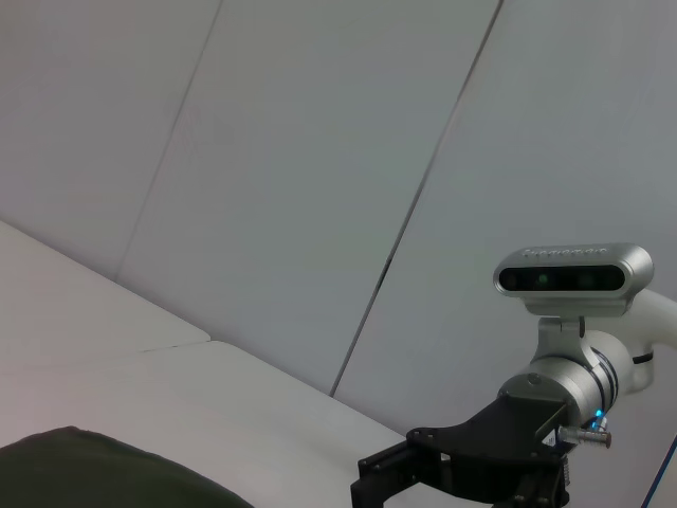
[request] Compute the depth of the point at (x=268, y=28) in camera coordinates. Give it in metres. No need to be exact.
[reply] ~0.95 m
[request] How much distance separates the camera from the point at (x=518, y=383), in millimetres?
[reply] ~413 mm
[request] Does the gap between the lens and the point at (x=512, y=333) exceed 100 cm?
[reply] no
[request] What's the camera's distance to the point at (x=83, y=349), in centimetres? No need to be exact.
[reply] ~67 cm
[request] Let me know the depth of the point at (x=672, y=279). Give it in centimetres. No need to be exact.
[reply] ~75 cm
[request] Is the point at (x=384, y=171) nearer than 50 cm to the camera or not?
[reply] no
